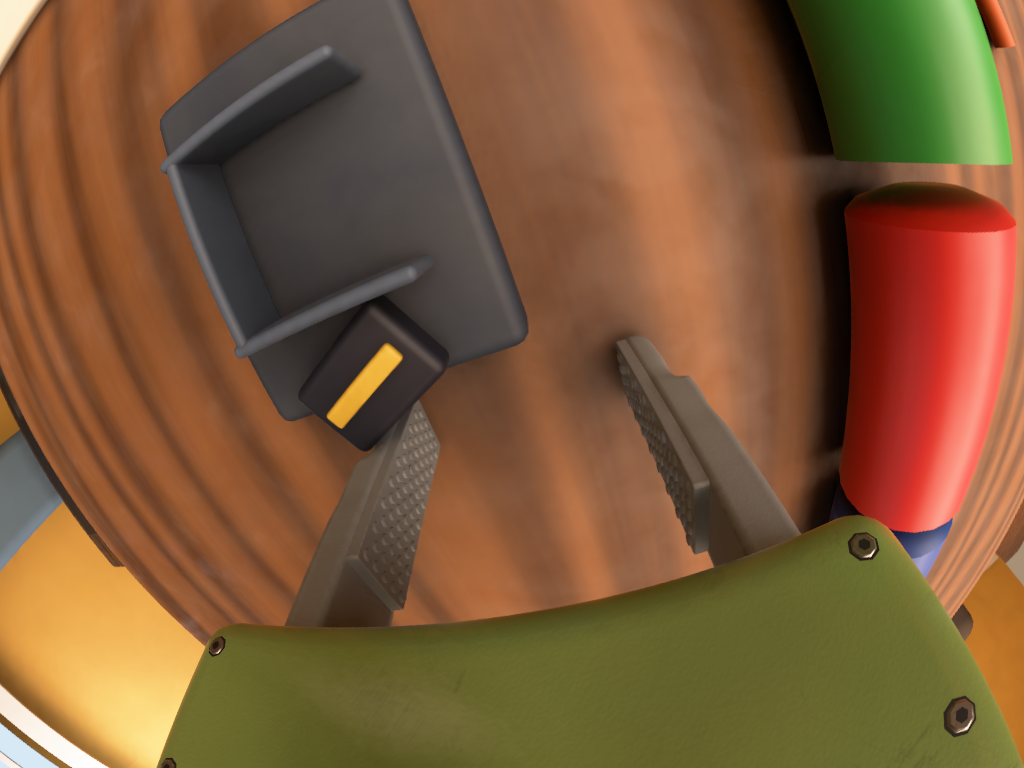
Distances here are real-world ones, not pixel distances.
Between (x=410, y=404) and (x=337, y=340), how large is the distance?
0.086 feet

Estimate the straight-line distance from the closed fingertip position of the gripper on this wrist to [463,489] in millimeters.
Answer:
48

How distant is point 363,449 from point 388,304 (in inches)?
1.71

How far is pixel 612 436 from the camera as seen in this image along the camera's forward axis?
5.85 inches

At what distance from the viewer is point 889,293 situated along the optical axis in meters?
0.085

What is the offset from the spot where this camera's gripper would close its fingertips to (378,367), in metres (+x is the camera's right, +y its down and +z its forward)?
(-0.037, -0.006, -0.044)

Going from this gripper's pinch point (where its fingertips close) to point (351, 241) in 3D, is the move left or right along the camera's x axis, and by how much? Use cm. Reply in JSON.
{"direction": "left", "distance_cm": 4.7}

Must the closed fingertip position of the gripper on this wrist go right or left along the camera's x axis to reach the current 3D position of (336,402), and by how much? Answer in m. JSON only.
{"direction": "left", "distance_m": 0.052}

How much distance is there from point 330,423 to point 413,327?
3.8cm

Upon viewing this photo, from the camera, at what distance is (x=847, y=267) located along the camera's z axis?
11.8 cm

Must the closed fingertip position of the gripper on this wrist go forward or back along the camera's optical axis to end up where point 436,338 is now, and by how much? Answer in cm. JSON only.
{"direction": "back", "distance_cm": 3.2}

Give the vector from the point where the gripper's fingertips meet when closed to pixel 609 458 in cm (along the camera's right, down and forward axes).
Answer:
(3.3, 2.7, 0.7)

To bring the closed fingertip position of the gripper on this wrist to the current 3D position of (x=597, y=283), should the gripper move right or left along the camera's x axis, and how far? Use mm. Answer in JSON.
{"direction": "right", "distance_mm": 23}

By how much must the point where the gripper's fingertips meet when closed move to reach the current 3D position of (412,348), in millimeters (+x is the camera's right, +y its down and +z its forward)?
(-29, -10, -43)

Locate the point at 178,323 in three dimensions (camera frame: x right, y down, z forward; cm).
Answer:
(-13.4, -2.4, 12.9)

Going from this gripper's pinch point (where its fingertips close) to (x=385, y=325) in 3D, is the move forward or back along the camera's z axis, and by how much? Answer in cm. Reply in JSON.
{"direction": "back", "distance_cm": 4.6}

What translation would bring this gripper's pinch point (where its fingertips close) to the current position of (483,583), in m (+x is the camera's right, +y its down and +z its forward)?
(-0.017, 0.095, 0.039)

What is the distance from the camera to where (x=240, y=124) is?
0.073m

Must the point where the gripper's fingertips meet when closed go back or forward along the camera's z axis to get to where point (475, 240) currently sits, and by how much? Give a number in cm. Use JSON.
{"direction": "back", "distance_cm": 4.4}

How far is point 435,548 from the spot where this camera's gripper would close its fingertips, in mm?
86
